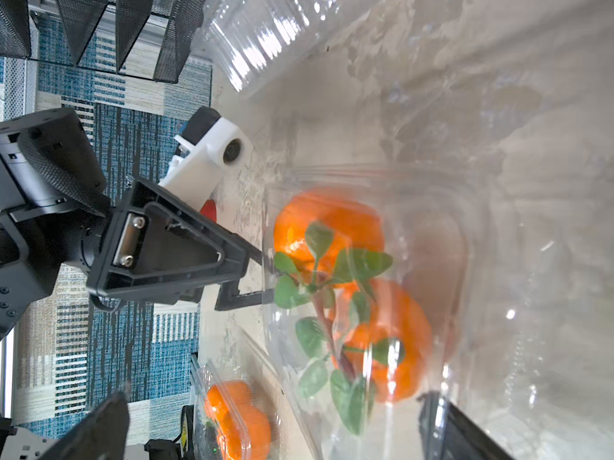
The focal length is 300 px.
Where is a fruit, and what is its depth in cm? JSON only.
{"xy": [256, 450], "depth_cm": 33.8}
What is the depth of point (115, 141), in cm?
69.9
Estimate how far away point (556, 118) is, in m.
0.13
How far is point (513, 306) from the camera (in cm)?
14.7
